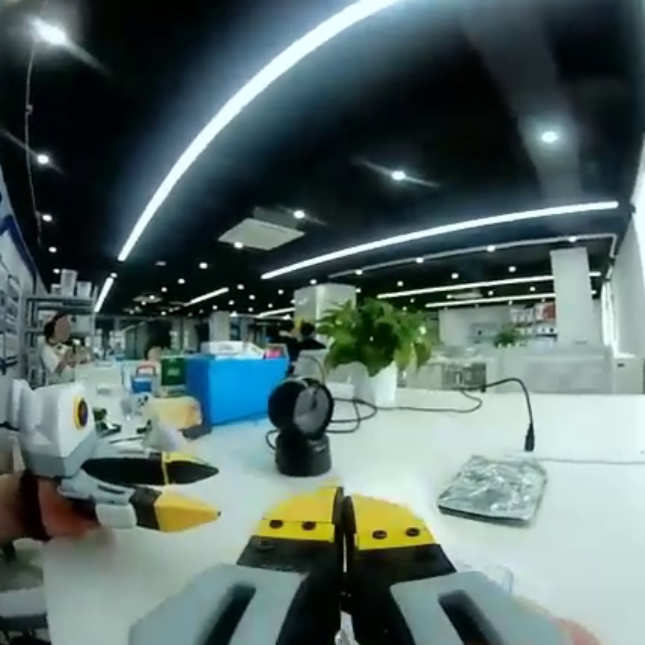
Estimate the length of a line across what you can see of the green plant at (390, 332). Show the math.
Physical size ~ 27.3 cm
Edges: (330, 345), (423, 326)
Size in the image = sqrt((423 - 330)**2 + (345 - 326)**2) = 95 px
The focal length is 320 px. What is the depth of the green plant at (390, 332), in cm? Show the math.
Depth = focal length * physical size / size in the image = 320 * 27.3 / 95 = 92.0 cm
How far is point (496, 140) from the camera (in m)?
2.379
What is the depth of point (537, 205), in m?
3.284
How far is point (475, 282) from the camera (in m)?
5.029
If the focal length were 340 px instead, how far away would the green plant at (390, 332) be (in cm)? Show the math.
Depth = focal length * physical size / size in the image = 340 * 27.3 / 95 = 97.7 cm
